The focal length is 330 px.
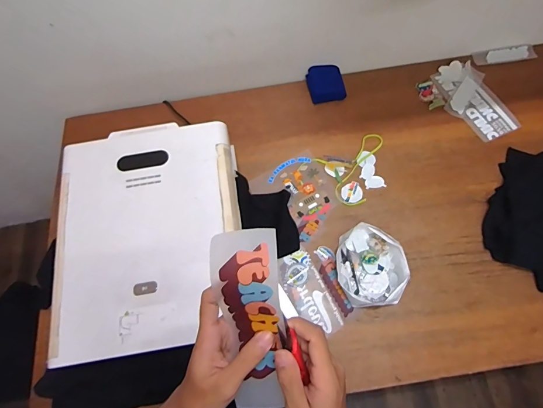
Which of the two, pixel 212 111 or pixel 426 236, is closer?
pixel 426 236

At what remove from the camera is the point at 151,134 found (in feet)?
2.647

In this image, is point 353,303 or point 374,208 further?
point 374,208

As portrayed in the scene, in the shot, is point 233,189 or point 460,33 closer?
point 233,189

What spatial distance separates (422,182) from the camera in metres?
0.920

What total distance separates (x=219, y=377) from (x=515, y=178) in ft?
3.163

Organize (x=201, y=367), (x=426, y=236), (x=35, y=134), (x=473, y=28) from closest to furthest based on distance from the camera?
1. (x=201, y=367)
2. (x=426, y=236)
3. (x=473, y=28)
4. (x=35, y=134)

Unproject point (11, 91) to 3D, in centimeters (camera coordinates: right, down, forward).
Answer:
(-99.3, -43.1, 124.5)

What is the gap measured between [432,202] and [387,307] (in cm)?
32.0

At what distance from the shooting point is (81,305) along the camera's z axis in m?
0.660

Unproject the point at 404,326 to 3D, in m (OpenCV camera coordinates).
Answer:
(0.318, 0.295, 0.781)

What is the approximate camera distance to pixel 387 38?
1.010 meters

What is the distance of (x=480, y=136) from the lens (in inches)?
38.10

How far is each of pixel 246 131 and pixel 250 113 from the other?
73 mm

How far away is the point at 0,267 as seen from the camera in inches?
67.20

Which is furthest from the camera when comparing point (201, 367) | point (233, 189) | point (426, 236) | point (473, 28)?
point (473, 28)

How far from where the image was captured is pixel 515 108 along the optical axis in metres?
1.002

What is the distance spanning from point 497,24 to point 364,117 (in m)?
0.506

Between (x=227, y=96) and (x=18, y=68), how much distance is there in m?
0.820

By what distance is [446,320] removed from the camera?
782 mm

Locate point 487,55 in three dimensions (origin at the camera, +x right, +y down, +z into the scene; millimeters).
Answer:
(719, -494, 1084)

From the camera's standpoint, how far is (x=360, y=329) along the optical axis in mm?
784

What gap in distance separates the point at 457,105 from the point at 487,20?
263 mm
